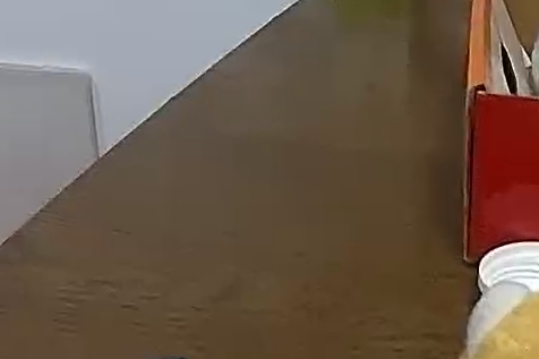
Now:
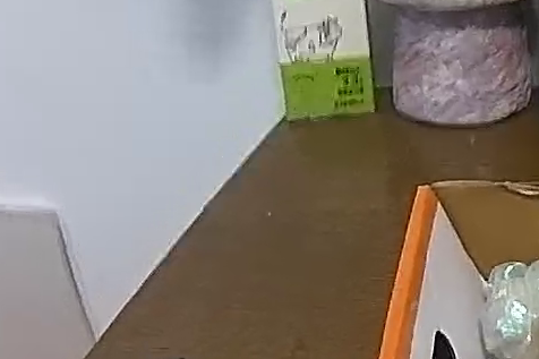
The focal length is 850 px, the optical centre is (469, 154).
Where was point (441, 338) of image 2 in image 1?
[501, 46]
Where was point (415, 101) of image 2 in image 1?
out of view
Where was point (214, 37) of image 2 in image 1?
out of view
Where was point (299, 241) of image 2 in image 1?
[358, 39]
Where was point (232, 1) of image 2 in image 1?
out of view
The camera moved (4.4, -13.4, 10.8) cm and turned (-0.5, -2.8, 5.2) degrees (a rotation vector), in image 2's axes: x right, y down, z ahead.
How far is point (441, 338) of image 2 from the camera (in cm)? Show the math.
Match in image 1: (501, 46)
Lens distortion: small
Without the rotation = (501, 46) rotated by (0.5, 2.8, -5.2) degrees = (532, 34)
Disparity in y = 34 - 338 = -304 px
Pixels from centre = 34 - 154 = -120 px
Depth = (focal length * move down - pixels from centre * move ahead) / disparity = (850 * (-13.4) - (-120) * 10.8) / (-304) = (-11390 - (-1296)) / (-304) = -10094 / (-304) = 33.2 cm
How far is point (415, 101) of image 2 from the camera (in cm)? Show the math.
Match in image 1: out of view, so can't triangulate
Depth ~ 65.7 cm
